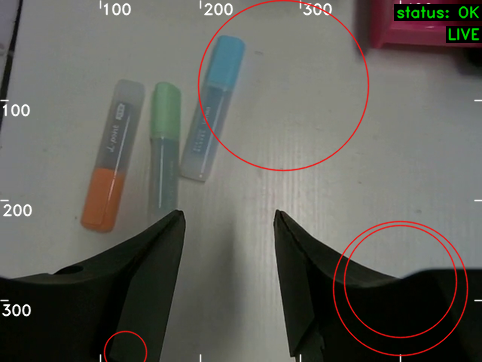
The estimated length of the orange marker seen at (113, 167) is 12 centimetres.
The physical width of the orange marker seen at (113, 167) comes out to 2 centimetres.
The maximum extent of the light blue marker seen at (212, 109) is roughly 12 centimetres.
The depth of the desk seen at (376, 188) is 24 centimetres.
